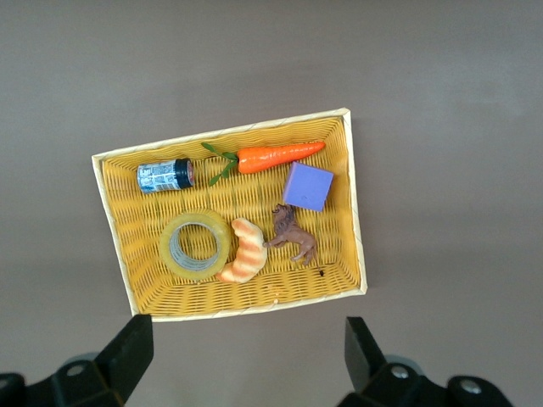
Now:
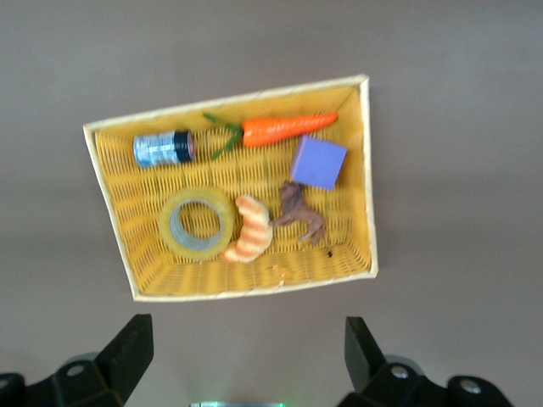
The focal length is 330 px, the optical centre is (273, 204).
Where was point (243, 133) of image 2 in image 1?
[238, 161]
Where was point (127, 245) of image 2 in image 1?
[129, 267]
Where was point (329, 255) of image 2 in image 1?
[321, 274]
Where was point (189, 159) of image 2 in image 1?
[189, 185]
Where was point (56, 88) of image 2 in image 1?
[67, 122]
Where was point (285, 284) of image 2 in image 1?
[279, 302]
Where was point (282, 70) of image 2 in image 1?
[273, 104]
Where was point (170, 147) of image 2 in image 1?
[171, 174]
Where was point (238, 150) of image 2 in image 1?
[234, 176]
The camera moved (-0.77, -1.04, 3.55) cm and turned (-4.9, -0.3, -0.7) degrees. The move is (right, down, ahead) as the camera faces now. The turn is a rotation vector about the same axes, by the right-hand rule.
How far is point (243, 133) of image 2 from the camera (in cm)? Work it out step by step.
Match in image 1: (238, 161)
Lens distortion: small
Corrected for the turn = (238, 161) rotated by (4.9, 0.3, 0.7) degrees = (240, 132)
Disparity in x = 240 - 243 = -3 px, too small to triangulate
Depth by eye ≈ 49.0 cm
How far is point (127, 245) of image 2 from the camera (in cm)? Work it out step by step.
Match in image 1: (129, 267)
Lens distortion: small
Corrected for the turn = (129, 267) rotated by (4.9, 0.3, 0.7) degrees = (132, 236)
Disparity in y = 236 - 245 = -9 px, too small to triangulate
Depth by eye ≈ 51.1 cm
